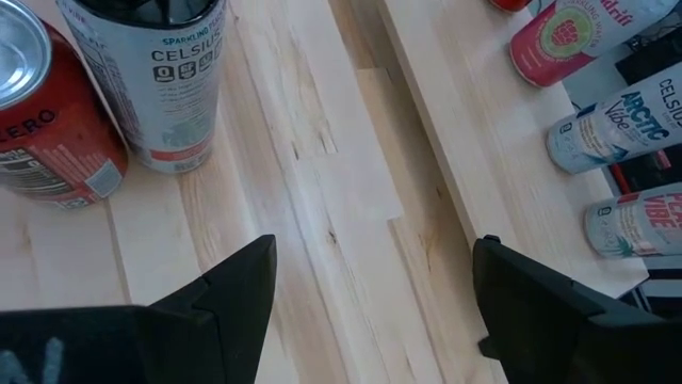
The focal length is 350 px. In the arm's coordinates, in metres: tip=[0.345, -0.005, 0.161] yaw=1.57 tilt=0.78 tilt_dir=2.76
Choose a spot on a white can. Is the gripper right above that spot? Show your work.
White can: at (626, 127)
Going straight down, the gripper lands at: (287, 293)
Offset right in the image ≈ 0.240 m
Offset up in the image ≈ 0.124 m
Image right, in the arm's axes = (cos(yaw), sin(yaw)) = (cos(1.57), sin(1.57)) = (0.001, 1.000)
Image up, in the arm's axes = (-sin(yaw), cos(yaw)) = (-1.000, 0.001)
Move = offset right * image right + offset up * image up = 0.240 * (0.001, 1.000) + 0.124 * (-1.000, 0.001) = (-0.124, 0.240) m
Goal = tip + move = (0.345, -0.005) + (-0.124, 0.240) = (0.221, 0.235) m
Distance to move = sqrt((-0.124)^2 + 0.240^2) = 0.270 m
Lined up (within 0.02 m)? 0.270 >= 0.02, so no
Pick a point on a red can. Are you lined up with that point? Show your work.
Red can: at (62, 149)
Going straight down, the gripper lands at: (287, 293)
Offset right in the image ≈ -0.121 m
Offset up in the image ≈ 0.051 m
Image right, in the arm's axes = (cos(yaw), sin(yaw)) = (cos(1.57), sin(1.57)) = (0.001, 1.000)
Image up, in the arm's axes = (-sin(yaw), cos(yaw)) = (-1.000, 0.001)
Move = offset right * image right + offset up * image up = -0.121 * (0.001, 1.000) + 0.051 * (-1.000, 0.001) = (-0.051, -0.121) m
Goal = tip + move = (0.345, -0.005) + (-0.051, -0.121) = (0.294, -0.126) m
Distance to move = sqrt((-0.051)^2 + (-0.121)^2) = 0.131 m
Lined up (within 0.02 m)? 0.131 >= 0.02, so no
